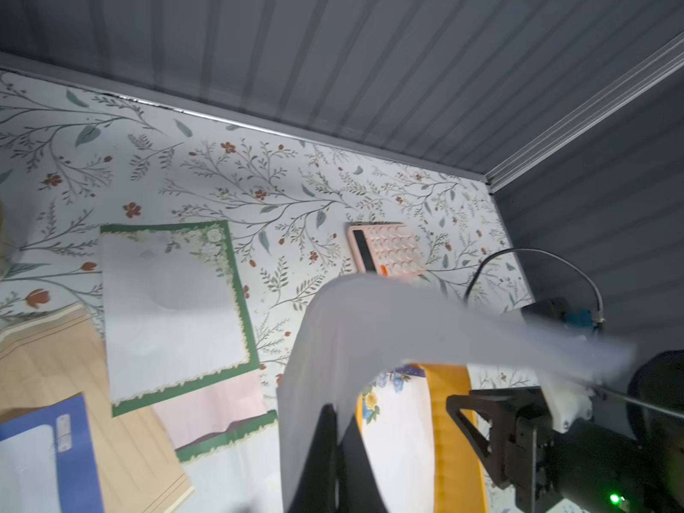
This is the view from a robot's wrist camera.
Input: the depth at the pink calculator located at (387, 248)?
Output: It's roughly 448 millimetres from the lens.
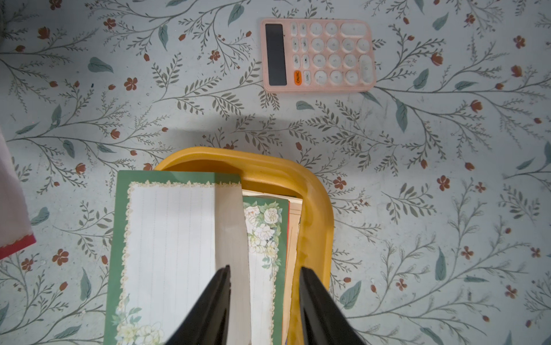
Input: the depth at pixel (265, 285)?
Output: It's roughly 202 millimetres from the lens.
